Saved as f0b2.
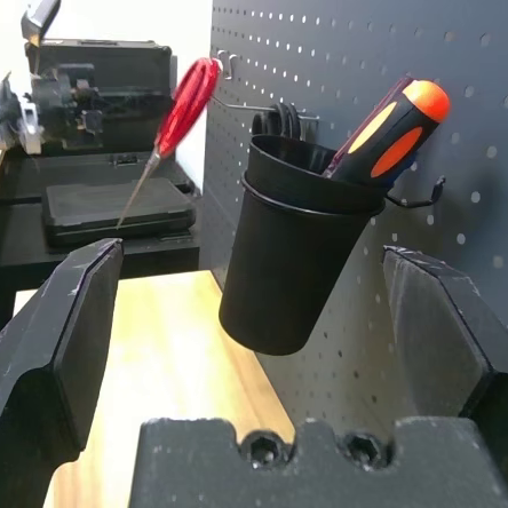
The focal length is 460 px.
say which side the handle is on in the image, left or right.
Right.
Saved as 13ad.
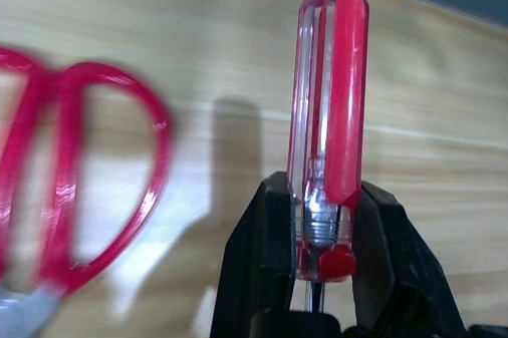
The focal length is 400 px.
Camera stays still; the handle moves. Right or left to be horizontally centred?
Right.
